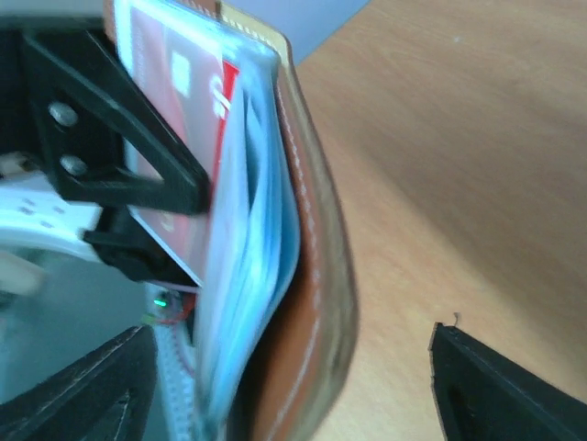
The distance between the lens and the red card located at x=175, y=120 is 11.1 cm.
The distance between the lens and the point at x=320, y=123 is 49.9 cm.
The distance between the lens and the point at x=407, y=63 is 46.5 cm.
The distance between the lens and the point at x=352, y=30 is 56.4 cm.
